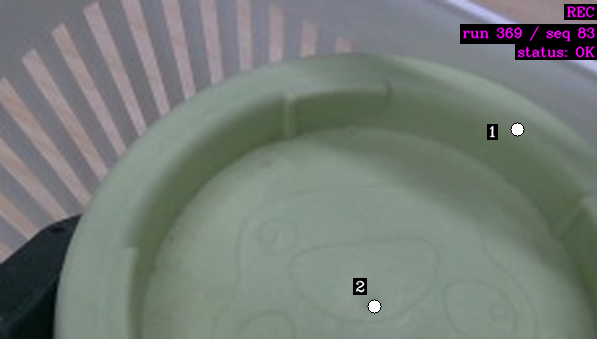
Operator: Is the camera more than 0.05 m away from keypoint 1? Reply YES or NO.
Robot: YES
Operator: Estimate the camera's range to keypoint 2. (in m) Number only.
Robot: 0.076
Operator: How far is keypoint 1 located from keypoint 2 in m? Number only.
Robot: 0.033
